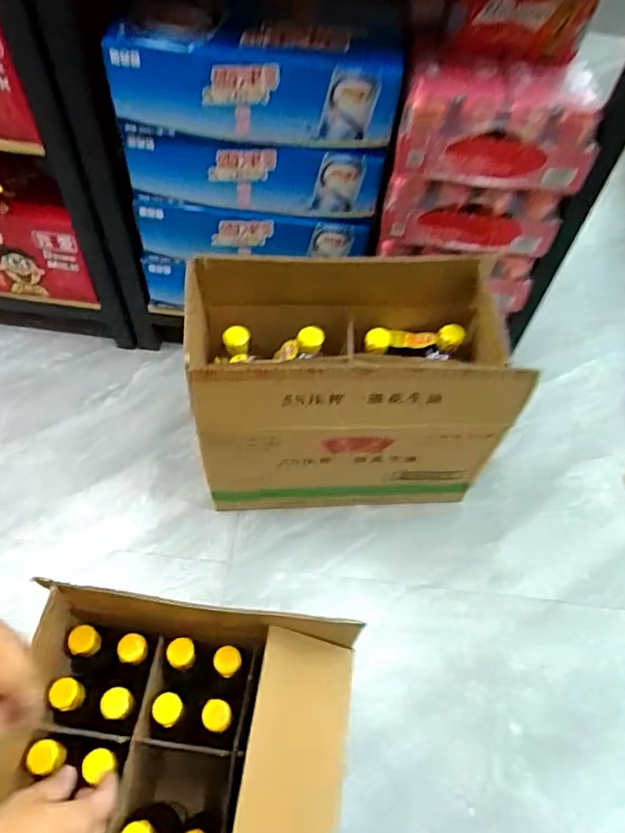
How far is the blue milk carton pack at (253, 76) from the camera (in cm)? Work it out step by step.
Edge pixels: (106, 74), (402, 84)
Physical size ≈ 43.3 cm
Size in pixels = √((402 - 106)² + (84 - 74)²) = 296 px
Focal length ≈ 560 px
Depth = focal length × physical size / size in pixels = 560 × 43.3 / 296 = 81.9 cm
